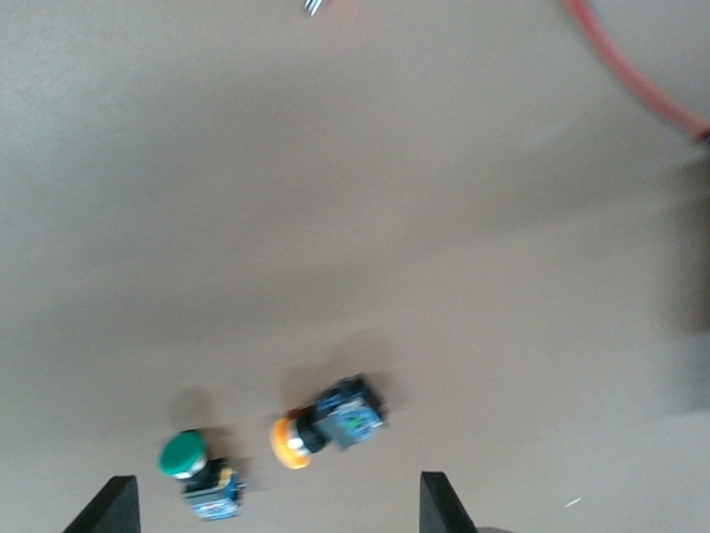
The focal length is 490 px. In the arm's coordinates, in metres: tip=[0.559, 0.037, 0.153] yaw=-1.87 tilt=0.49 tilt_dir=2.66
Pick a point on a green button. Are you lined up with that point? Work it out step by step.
Green button: pixel (186, 447)
Going straight down, the gripper lands at: (319, 259)
Error right in the picture ~ -0.103 m
Error up in the picture ~ -0.157 m
Picture right, in the arm's axes = (cos(yaw), sin(yaw)) = (cos(-1.87), sin(-1.87)) = (-0.295, -0.956)
Picture up, in the arm's axes = (-sin(yaw), cos(yaw)) = (0.956, -0.295)
Move = error right * picture right + error up * picture up = -0.103 * (-0.295, -0.956) + (-0.157) * (0.956, -0.295) = (-0.120, 0.145) m
Goal = tip + move = (0.559, 0.037) + (-0.120, 0.145) = (0.439, 0.182) m
Length of the move = sqrt((-0.120)**2 + 0.145**2) = 0.188 m
Lined up (within 0.02 m)? 0.188 >= 0.02, so no
